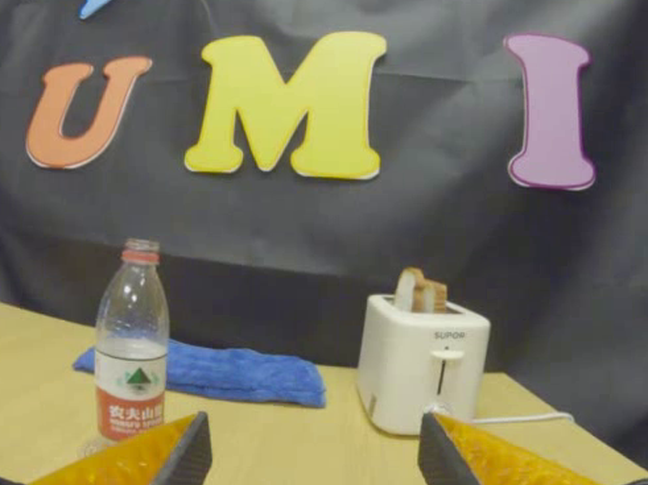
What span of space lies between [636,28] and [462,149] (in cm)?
52.8

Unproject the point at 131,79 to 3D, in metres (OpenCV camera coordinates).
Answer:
(-0.388, -0.385, 0.772)

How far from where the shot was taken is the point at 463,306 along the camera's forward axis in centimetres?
67.9

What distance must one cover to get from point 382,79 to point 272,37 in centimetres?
23.6

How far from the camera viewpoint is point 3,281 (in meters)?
0.788

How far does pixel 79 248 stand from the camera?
762mm

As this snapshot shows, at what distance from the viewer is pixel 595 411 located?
610mm

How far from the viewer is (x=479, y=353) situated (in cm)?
44.5

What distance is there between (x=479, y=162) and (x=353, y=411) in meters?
0.477

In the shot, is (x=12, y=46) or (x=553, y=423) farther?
(x=12, y=46)

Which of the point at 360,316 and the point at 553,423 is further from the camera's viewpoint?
the point at 360,316

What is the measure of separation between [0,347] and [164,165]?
0.467 m

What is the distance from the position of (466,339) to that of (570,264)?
1.099ft

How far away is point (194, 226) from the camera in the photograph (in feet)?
2.427

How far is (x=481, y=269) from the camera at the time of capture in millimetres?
675

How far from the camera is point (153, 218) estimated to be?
75.1 centimetres

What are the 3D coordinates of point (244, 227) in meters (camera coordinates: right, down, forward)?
(-0.133, -0.031, 0.728)

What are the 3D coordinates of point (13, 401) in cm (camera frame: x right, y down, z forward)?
(-34.9, 19.7, 36.3)

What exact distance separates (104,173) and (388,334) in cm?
64.5

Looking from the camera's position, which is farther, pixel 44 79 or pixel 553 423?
pixel 44 79

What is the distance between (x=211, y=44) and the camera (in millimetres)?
763
